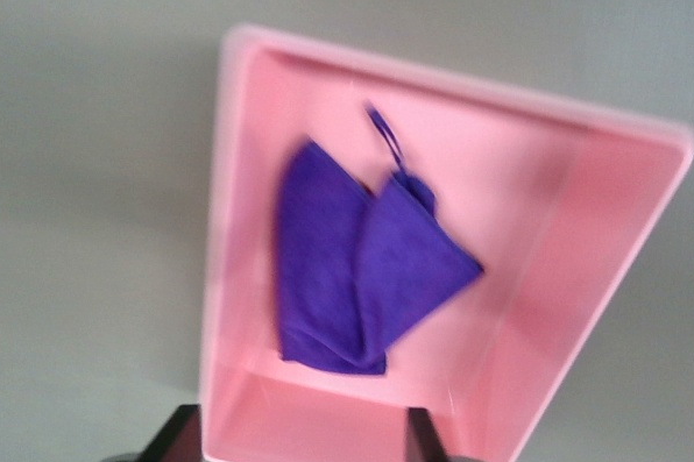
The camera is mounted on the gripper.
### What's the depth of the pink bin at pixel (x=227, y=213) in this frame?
around 10.9 inches

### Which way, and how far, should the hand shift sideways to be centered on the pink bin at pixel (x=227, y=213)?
left: 2.2 inches

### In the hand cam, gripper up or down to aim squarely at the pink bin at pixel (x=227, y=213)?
up

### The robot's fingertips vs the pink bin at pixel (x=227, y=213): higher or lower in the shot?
lower

